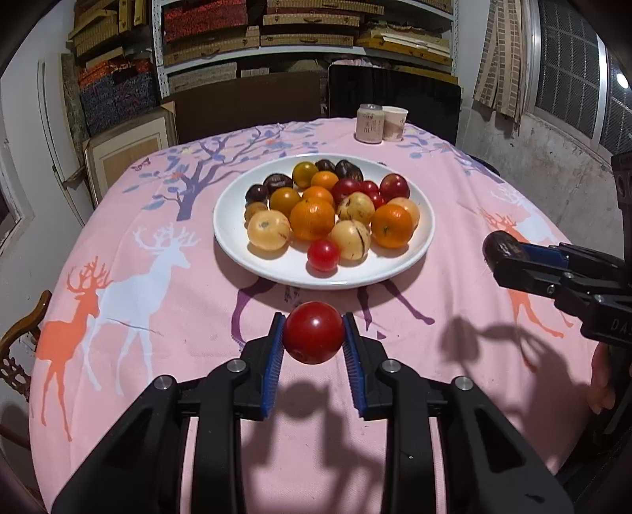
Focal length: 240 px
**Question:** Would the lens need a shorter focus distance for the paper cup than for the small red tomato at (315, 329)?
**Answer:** no

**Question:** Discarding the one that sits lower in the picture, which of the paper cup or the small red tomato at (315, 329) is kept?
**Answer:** the paper cup

